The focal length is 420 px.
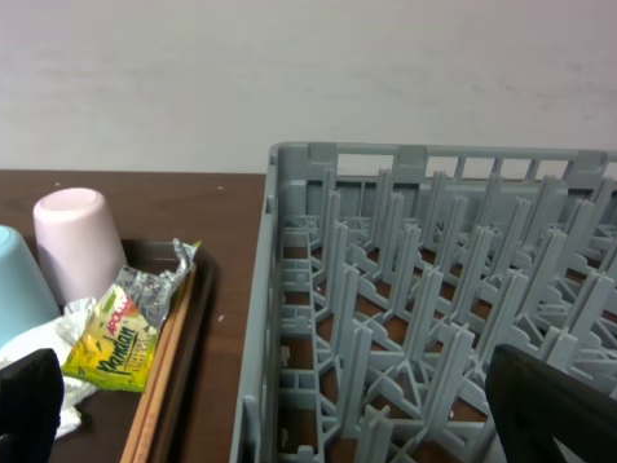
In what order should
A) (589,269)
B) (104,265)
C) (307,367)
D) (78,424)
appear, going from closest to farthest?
(78,424) → (307,367) → (104,265) → (589,269)

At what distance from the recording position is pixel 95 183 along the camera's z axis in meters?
0.56

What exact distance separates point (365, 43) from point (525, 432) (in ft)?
1.73

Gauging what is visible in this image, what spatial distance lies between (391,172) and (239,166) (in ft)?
0.82

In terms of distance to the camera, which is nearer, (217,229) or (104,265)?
(104,265)

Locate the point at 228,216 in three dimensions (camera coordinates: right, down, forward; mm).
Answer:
(-97, -18, 499)

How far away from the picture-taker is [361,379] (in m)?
0.25

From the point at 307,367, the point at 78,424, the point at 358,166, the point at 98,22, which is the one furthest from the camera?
the point at 358,166

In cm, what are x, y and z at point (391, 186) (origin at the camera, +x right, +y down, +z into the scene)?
(8.4, -4.6, 44.1)

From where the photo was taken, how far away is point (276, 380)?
27.2 centimetres

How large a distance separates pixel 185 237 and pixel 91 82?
0.27 meters

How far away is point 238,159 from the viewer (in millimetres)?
599

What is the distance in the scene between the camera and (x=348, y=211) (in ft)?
1.50

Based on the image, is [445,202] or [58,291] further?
[445,202]

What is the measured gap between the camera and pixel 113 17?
49.7 cm

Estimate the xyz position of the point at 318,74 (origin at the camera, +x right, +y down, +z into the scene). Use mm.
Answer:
(13, -205, 549)

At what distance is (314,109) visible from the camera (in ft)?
1.87

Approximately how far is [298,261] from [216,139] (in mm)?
264

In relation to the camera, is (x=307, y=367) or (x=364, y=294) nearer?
(x=307, y=367)

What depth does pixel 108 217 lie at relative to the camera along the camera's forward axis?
0.34 m

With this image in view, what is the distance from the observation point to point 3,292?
27.1 centimetres

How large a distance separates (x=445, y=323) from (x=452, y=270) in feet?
0.28

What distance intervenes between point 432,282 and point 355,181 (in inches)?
7.57
